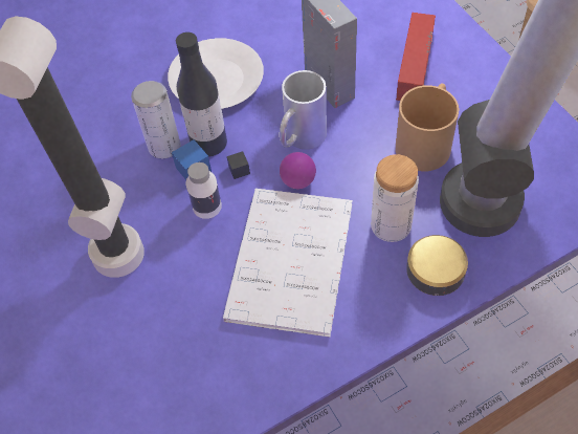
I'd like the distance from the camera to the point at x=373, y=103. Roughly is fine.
Estimated at 1316 mm.

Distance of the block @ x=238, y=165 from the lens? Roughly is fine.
Looks like 1227 mm.

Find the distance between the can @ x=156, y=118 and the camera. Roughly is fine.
Maybe 1187 mm.

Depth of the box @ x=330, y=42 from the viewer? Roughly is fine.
About 1197 mm.

